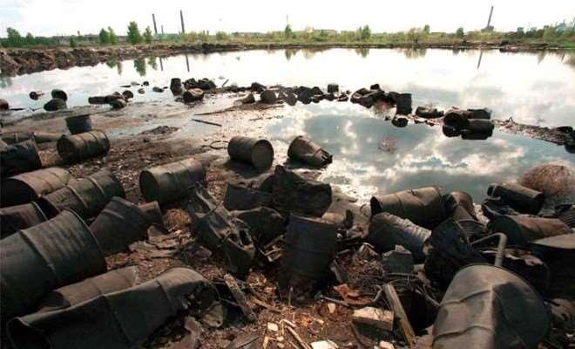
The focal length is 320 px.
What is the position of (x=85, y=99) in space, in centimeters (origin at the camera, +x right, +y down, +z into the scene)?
(-1151, -430, 1831)

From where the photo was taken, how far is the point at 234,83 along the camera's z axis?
75.7 feet

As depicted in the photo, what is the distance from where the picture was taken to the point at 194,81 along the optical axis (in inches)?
831

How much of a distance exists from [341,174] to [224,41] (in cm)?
7218

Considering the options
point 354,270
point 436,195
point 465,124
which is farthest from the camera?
point 465,124

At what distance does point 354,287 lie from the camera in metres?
4.42

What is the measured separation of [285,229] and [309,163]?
12.7 ft

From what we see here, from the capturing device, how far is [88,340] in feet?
9.13

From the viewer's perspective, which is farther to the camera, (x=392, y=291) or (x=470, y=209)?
(x=470, y=209)

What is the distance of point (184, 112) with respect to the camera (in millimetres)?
15109

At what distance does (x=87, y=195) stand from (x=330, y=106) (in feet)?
39.9

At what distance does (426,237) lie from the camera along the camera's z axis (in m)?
5.12

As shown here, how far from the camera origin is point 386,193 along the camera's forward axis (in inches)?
299

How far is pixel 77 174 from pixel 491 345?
9.14m

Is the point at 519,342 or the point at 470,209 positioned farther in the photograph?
the point at 470,209

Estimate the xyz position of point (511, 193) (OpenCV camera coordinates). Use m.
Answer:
(4.63, 0.39, 6.63)

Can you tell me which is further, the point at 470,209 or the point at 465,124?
the point at 465,124

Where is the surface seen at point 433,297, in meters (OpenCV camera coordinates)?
(1.84, 1.56, 4.05)

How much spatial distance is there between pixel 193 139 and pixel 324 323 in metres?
8.81

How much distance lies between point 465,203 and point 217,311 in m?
5.08

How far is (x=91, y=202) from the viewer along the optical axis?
5652 mm

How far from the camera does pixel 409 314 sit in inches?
159

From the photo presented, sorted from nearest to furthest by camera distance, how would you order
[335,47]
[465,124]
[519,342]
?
[519,342] < [465,124] < [335,47]
